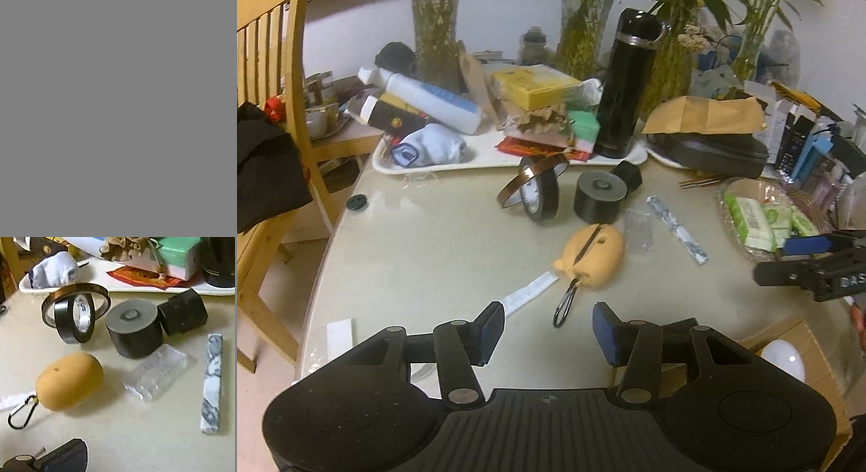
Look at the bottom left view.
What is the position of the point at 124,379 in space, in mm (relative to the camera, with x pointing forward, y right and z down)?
(311, 7, 26)

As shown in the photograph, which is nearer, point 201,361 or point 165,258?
point 201,361

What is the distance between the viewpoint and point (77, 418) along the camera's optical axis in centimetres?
29.4

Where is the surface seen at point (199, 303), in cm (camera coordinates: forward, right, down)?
(31.4, 8.7, -5.6)

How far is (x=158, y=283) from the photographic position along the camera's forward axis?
404 millimetres

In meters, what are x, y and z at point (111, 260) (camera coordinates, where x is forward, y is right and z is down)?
(0.415, -0.013, -0.134)

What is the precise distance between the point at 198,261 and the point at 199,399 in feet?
0.693

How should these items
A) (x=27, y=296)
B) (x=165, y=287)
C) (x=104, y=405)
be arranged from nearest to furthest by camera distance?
(x=104, y=405) < (x=165, y=287) < (x=27, y=296)

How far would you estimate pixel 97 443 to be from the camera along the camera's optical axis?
0.267 m

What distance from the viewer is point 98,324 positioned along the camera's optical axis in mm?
398

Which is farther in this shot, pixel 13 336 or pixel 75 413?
pixel 13 336

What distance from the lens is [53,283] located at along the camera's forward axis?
1.588 ft

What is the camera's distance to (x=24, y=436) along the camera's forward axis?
297mm

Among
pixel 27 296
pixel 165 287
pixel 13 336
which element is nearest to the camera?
pixel 165 287

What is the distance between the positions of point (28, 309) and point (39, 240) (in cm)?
15.5

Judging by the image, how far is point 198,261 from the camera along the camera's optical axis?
0.389m

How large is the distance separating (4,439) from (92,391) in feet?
0.377

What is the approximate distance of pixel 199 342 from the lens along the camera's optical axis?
1.055ft

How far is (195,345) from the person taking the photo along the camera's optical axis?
319 mm

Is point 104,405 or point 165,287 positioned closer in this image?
point 104,405

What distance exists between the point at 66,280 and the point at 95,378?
244mm

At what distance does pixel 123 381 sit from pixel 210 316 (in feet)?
0.438

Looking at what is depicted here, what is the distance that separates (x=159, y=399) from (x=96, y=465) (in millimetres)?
87
